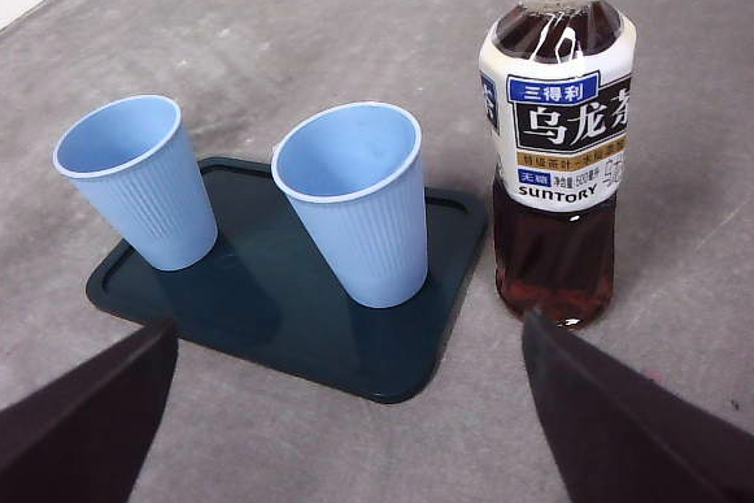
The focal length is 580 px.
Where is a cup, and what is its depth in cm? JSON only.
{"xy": [140, 183], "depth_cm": 36.2}
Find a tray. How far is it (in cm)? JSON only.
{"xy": [262, 300], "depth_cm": 38.9}
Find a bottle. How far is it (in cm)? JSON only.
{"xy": [556, 57], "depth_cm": 21.9}
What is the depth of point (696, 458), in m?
0.071
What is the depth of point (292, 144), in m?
0.336
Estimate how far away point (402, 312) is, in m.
0.357
